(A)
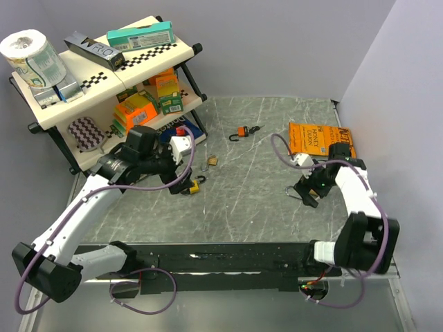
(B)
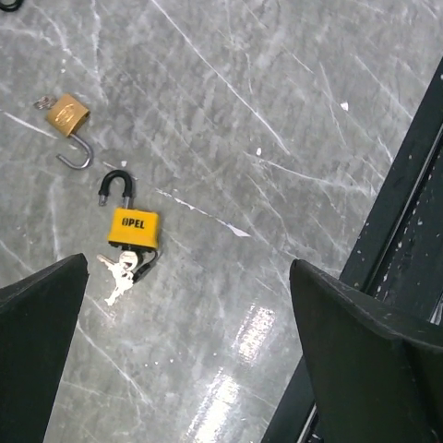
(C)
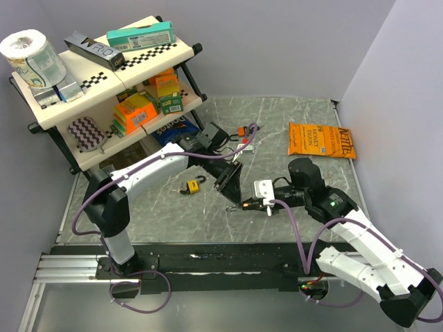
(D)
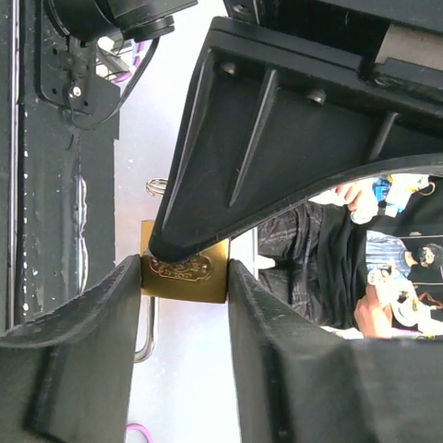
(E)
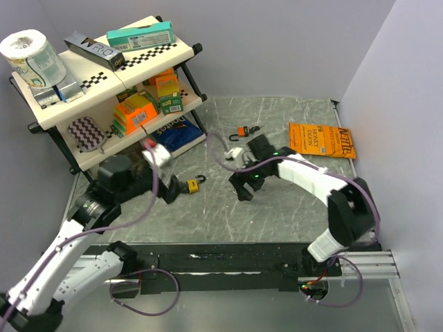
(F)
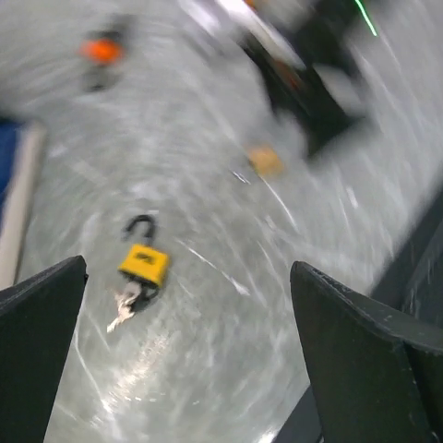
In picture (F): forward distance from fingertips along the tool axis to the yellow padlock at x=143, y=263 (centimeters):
13
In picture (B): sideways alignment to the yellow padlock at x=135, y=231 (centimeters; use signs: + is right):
-6
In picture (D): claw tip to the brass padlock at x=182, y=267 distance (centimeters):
1
